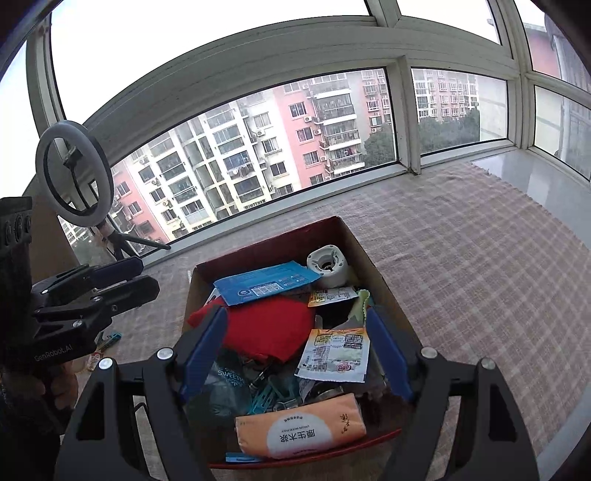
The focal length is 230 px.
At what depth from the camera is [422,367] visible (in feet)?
0.217

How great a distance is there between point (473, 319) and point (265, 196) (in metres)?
0.537

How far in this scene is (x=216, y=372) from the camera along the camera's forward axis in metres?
0.179

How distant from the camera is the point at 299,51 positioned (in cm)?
32.8

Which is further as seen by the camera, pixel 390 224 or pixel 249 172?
pixel 249 172

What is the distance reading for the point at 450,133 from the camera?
1.843 feet

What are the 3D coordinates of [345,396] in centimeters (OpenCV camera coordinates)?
(4.1, 12.6, 15.8)

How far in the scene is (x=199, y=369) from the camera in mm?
75

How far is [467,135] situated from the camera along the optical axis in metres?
0.574

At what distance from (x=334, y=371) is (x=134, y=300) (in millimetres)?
170

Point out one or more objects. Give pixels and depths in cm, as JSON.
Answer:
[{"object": "cardboard box", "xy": [364, 269], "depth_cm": 28.6}, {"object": "counter", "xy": [480, 241], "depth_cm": 32.8}]

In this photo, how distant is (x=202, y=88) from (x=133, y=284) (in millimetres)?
399

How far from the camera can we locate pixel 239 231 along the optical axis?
0.571 meters

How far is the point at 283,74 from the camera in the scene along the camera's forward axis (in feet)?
1.242

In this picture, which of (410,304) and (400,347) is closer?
(400,347)

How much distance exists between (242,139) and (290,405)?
0.522 meters

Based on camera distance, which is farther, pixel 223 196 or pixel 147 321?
pixel 223 196

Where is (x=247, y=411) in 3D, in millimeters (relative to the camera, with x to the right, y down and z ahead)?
(-48, 163, 178)
